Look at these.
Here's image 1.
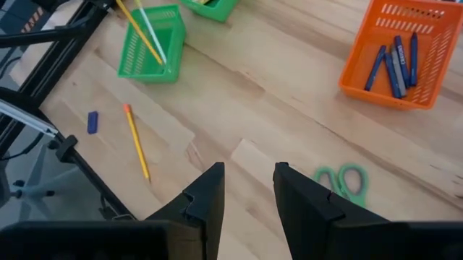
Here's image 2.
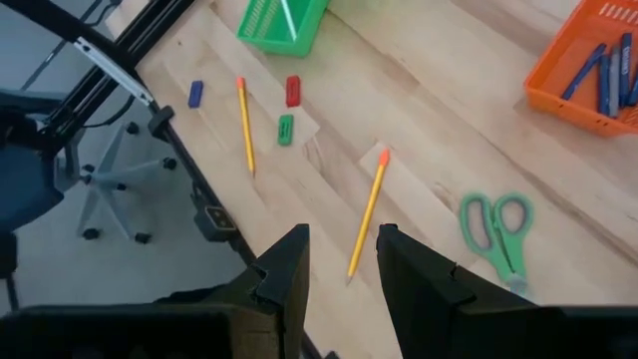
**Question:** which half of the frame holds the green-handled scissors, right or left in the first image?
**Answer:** Right.

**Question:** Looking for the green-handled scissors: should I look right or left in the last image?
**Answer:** Right.

